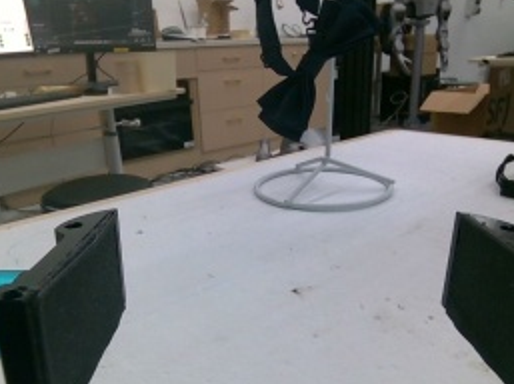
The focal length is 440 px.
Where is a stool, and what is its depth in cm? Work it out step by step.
Position in the image: (85, 191)
Edges: (40, 201), (139, 177)
Size in pixels = sqrt((139 - 40)^2 + (201 - 177)^2) = 102 px
Actual size: about 29.4 cm
Distance = focal length * actual size / size in pixels = 440 * 29.4 / 102 = 126.8 cm
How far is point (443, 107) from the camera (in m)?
2.170
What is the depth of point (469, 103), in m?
2.094
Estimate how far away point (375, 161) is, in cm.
52.5
